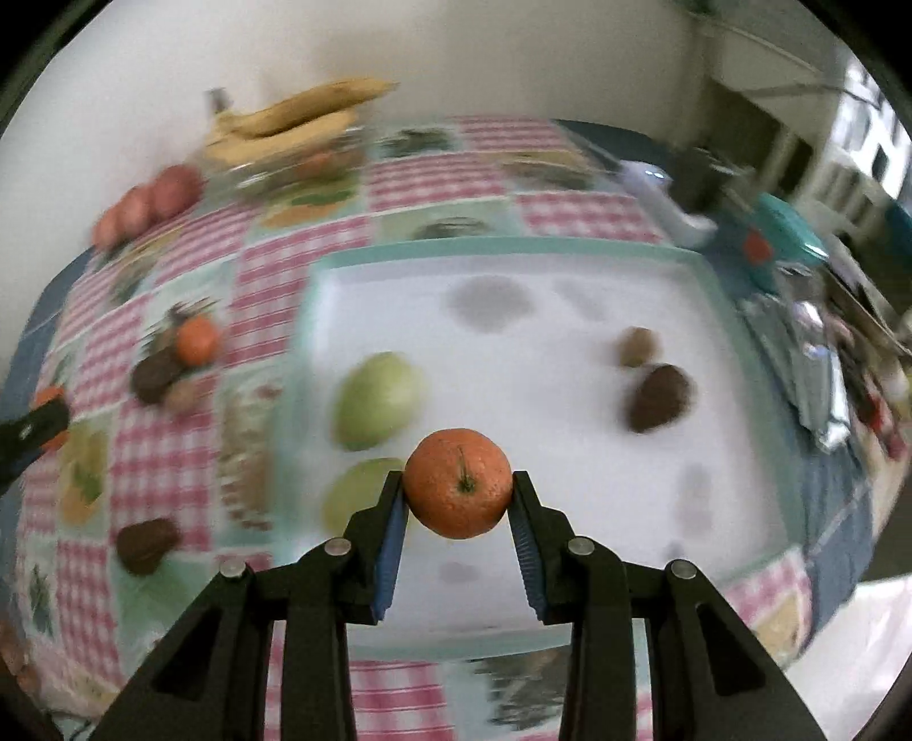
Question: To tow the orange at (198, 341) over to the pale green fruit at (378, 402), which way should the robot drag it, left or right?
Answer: Right.

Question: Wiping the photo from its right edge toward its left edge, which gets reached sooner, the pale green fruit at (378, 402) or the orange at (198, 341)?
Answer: The pale green fruit.

